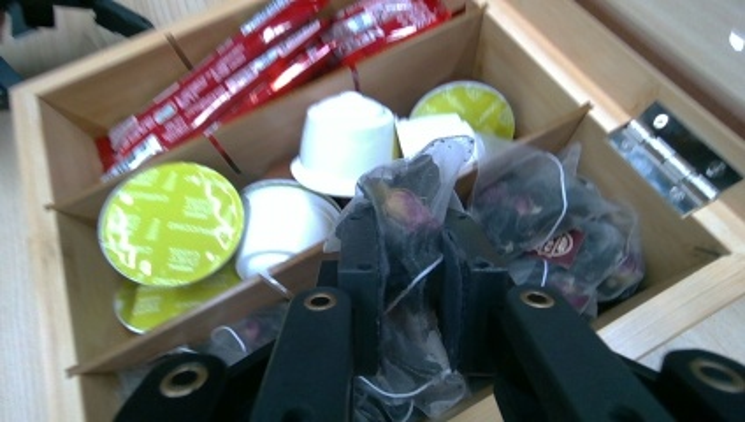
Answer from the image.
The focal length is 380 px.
### What's the depth to the lid at pixel (x=171, y=213), in cm? Round it.
about 15 cm

### To pick up the lid at pixel (x=171, y=213), how wide is it across, in cm? Round it.
about 5 cm

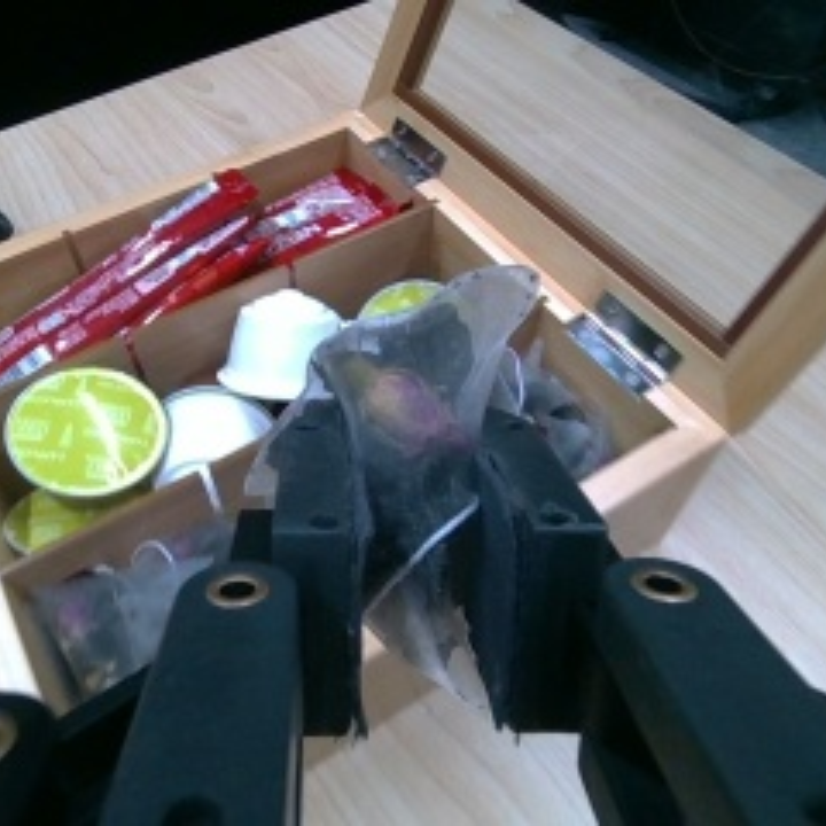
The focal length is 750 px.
### What's the depth to the lid at pixel (x=84, y=418), in cm? Round it.
about 26 cm

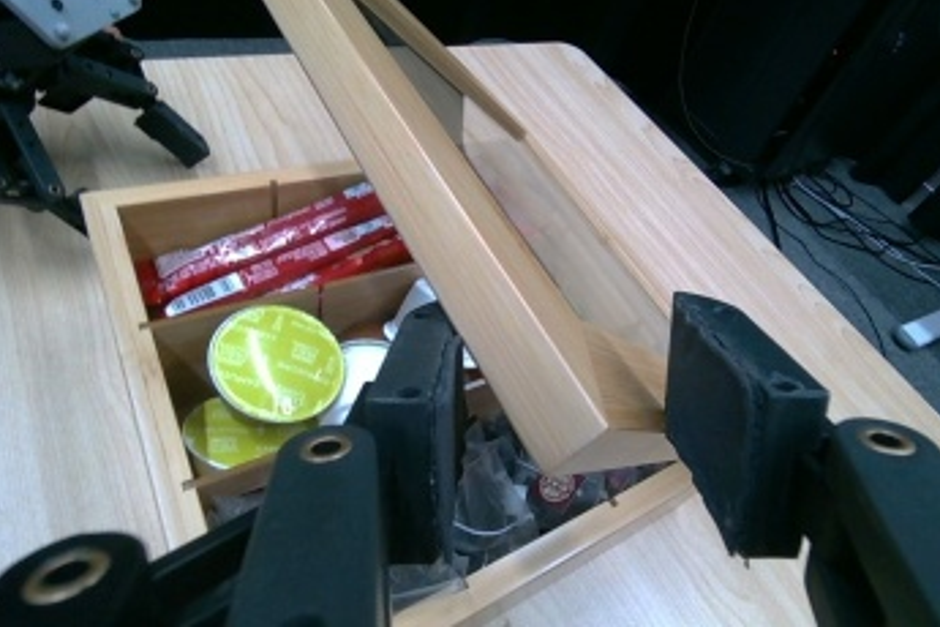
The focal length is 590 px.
### What's the depth to the lid at pixel (x=273, y=350), in cm? Round it.
about 24 cm

